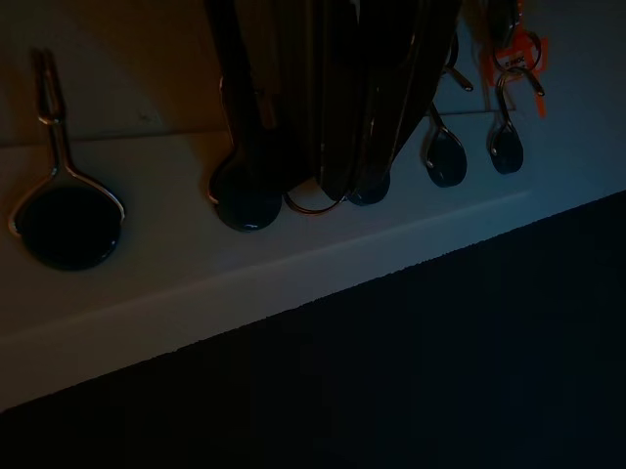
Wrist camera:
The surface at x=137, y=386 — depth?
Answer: Roughly 97 millimeters
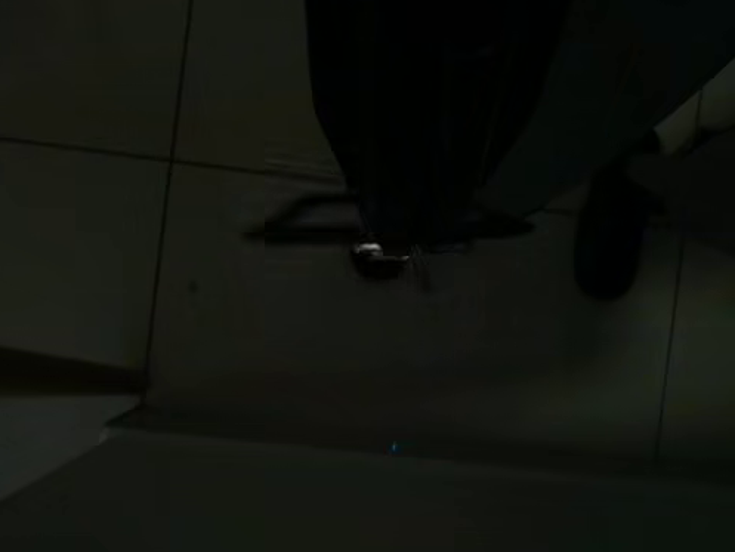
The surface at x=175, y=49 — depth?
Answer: Roughly 631 millimeters
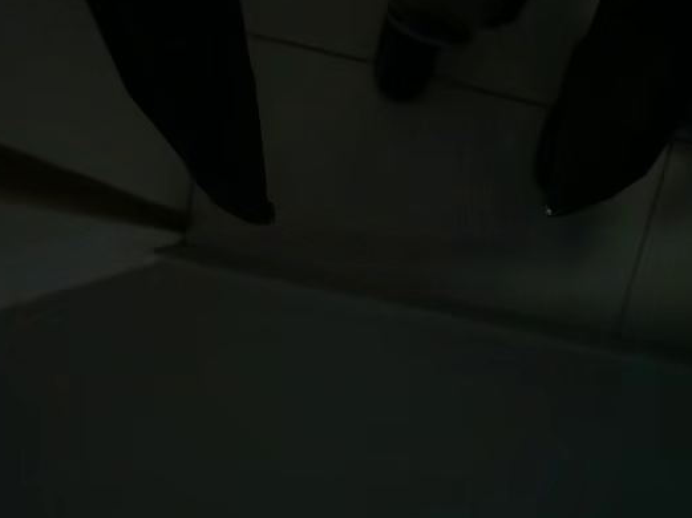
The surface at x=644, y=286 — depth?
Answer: Roughly 653 millimeters
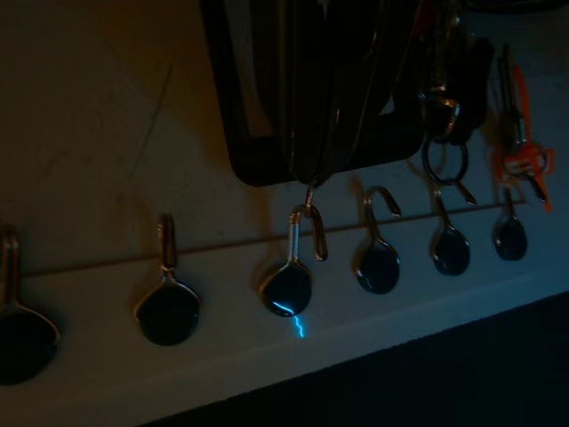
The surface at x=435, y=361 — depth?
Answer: Roughly 169 millimeters
